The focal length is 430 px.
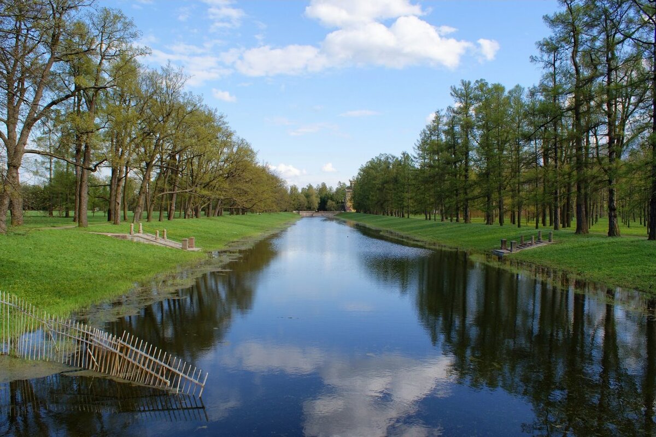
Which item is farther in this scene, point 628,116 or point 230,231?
point 230,231

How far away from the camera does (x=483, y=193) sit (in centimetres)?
4544

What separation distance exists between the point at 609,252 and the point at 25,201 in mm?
26015

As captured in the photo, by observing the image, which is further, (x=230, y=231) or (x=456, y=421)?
(x=230, y=231)

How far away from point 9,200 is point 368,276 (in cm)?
1662

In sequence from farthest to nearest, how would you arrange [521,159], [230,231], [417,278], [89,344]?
[230,231] > [521,159] > [417,278] > [89,344]

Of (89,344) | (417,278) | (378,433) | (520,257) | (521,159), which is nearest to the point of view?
(378,433)

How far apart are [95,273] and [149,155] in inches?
900

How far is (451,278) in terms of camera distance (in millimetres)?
21547

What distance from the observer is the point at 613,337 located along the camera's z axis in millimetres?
11484

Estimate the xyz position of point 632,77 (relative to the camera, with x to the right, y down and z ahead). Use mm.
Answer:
(18409, -8536, 25703)

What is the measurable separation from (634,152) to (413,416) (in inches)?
967

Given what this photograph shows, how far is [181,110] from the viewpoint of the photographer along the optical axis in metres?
41.3

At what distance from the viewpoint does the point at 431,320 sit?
13719mm

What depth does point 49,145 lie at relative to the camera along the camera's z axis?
3034cm

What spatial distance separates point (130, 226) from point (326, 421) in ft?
86.5

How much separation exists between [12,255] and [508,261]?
2560 cm

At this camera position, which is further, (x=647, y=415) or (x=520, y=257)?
(x=520, y=257)

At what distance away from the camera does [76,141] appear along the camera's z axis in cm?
2506

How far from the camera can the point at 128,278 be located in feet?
61.8

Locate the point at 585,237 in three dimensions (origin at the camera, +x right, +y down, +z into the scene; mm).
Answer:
(17027, 1282, 28109)

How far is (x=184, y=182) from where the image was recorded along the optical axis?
58.6 m

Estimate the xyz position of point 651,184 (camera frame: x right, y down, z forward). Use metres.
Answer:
(15.62, -1.62, 20.52)
